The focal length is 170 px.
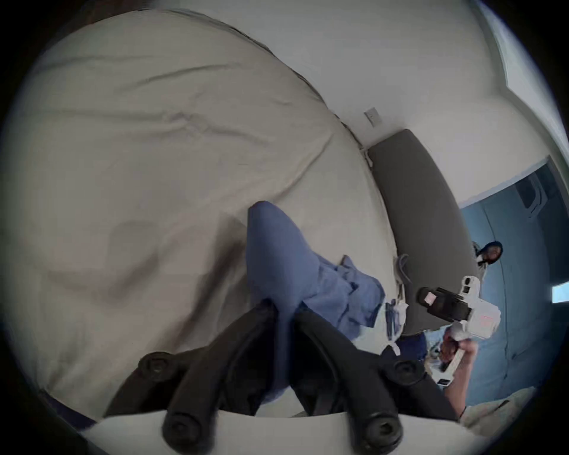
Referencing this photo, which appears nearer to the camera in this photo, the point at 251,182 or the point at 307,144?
the point at 251,182

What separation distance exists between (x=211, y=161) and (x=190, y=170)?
0.034 metres

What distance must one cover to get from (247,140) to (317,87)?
3.716ft

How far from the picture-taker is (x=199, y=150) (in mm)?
185

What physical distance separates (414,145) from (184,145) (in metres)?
1.506

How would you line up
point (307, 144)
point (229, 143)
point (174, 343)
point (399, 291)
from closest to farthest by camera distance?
1. point (174, 343)
2. point (229, 143)
3. point (307, 144)
4. point (399, 291)

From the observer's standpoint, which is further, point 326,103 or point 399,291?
point 326,103

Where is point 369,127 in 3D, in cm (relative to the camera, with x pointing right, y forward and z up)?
(73.2, 116.4, 86.5)

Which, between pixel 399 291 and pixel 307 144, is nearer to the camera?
pixel 307 144

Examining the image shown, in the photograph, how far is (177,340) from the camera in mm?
108

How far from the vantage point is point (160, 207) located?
13.6 cm

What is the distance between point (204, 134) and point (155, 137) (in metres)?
0.074

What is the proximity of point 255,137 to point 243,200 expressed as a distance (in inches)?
5.71

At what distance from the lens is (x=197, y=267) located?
0.148 meters

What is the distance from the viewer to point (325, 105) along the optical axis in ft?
3.291

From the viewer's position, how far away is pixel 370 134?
122.4cm

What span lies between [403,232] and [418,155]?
0.628 m

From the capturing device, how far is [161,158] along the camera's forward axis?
0.478 feet

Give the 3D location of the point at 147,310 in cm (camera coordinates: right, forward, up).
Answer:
(-11.7, 10.0, -7.0)

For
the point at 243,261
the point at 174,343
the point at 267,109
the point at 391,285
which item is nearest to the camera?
the point at 174,343

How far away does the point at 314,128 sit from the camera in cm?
53.3

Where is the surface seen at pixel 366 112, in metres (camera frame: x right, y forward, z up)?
(0.657, 1.041, 0.931)

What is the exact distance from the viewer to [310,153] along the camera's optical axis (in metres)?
0.423
